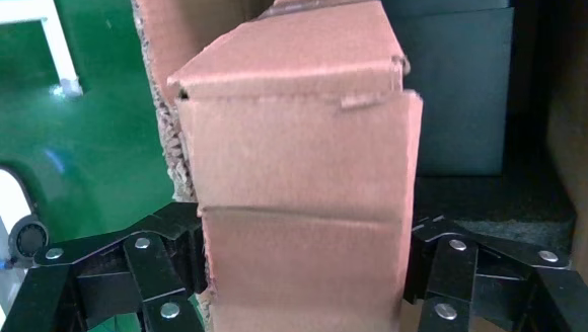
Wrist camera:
Question: How far into the scene is the spot at pixel [102, 116], counting from the camera, in m? Just the number.
Answer: 1.46

Question: What distance separates the spot at pixel [123, 14] from the camera, in m? Just the number.
Answer: 1.27

Question: The spot at pixel [102, 116] to the spot at pixel [139, 97], how far, in m? Just the number.
Answer: 0.18

Question: Can you see whether the spot at pixel [51, 39] or the spot at pixel [539, 167] is farther from the camera?
Answer: spot at pixel [51, 39]

Question: Q: distance between the spot at pixel [539, 167] and the spot at pixel [154, 163], in m? Just the number.
Answer: 1.25

